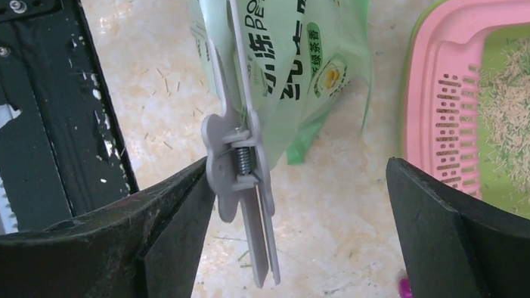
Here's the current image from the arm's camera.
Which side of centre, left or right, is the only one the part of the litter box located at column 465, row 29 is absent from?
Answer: left
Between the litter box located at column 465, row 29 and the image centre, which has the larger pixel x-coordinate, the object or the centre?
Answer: the object
